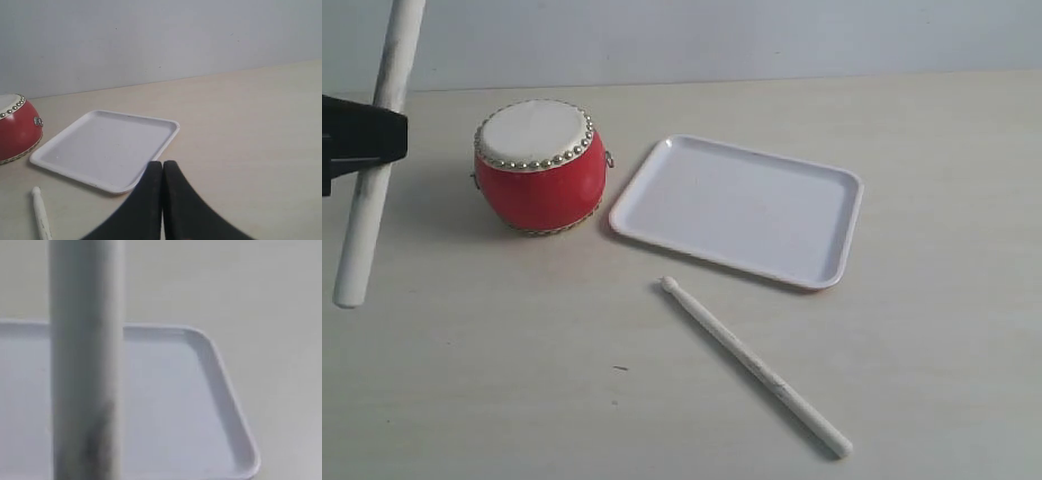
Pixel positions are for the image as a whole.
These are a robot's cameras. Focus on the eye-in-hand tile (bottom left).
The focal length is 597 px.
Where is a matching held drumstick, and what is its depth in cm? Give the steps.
Position in the image: (87, 427)
Edge pixels: (53, 475), (121, 475)
Size in pixels = 121 - 53 = 68 px
Physical size ≈ 1.2 cm
Distance = focal length · physical size / size in pixels = 597 · 1.2 / 68 = 10.5 cm
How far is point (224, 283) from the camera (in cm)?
67.2
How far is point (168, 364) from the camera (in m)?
0.572
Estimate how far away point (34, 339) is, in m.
0.562
